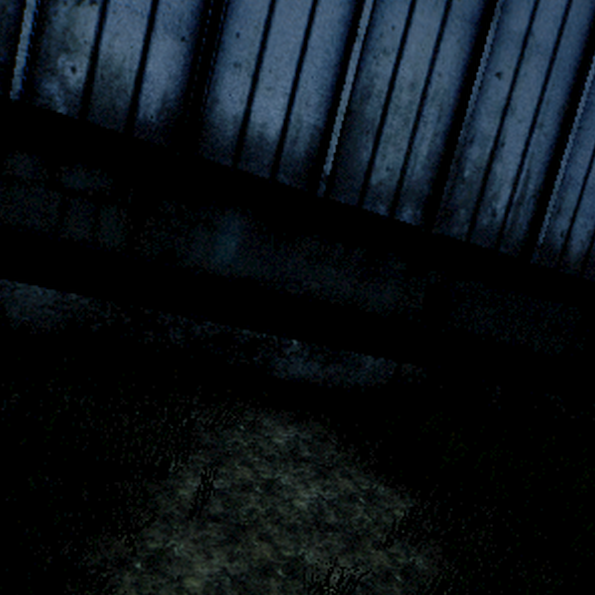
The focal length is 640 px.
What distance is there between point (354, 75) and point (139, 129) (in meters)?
2.28

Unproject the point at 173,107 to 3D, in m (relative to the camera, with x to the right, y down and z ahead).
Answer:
(-1.13, -1.78, 6.60)

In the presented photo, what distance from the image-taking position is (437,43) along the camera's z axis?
7218 mm

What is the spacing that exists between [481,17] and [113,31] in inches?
153

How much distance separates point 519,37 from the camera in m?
7.47

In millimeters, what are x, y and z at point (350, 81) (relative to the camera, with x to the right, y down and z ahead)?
(603, -2190, 6899)

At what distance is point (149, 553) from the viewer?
4.42 meters

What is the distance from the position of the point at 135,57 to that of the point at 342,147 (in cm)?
217

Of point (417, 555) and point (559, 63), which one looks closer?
point (417, 555)

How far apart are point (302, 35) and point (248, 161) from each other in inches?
53.8

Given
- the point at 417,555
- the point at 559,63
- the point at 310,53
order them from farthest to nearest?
the point at 559,63, the point at 310,53, the point at 417,555

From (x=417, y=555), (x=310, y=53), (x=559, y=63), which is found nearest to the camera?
(x=417, y=555)

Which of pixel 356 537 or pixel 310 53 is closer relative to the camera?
pixel 356 537

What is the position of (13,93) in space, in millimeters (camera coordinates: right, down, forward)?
(-2407, -1719, 6127)

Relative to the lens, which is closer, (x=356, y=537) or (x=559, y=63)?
(x=356, y=537)

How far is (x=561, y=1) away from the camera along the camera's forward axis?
7550mm

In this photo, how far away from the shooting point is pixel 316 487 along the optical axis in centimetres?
577

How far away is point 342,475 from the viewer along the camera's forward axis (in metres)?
6.09

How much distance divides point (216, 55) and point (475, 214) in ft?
10.9

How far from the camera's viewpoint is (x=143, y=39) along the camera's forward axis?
21.2 ft

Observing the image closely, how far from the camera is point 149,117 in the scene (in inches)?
258

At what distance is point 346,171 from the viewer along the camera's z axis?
7145 mm

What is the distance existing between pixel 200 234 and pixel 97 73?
170 cm
